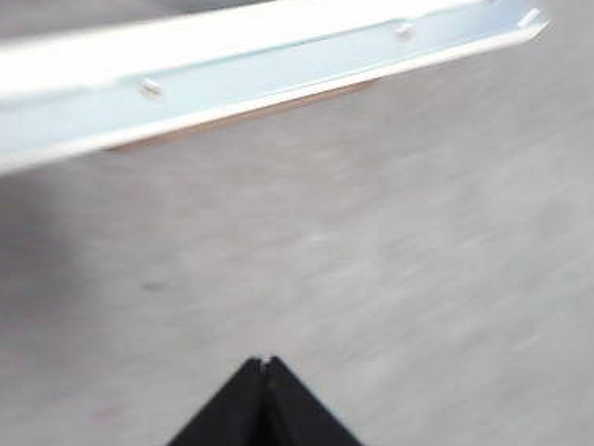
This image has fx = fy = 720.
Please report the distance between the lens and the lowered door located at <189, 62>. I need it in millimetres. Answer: The distance between the lens and the lowered door located at <189, 62> is 261 millimetres.
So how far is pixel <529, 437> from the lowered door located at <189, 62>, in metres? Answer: Between pixel <529, 437> and the lowered door located at <189, 62>, the distance is 0.227 metres.
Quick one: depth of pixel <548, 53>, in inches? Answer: Relative to the camera, pixel <548, 53> sits at a depth of 16.7 inches.
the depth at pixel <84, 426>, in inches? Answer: The distance from the camera to pixel <84, 426> is 9.8 inches.
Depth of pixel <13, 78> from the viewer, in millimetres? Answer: The distance between the lens and pixel <13, 78> is 229 millimetres.
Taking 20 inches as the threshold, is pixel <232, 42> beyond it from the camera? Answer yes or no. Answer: no
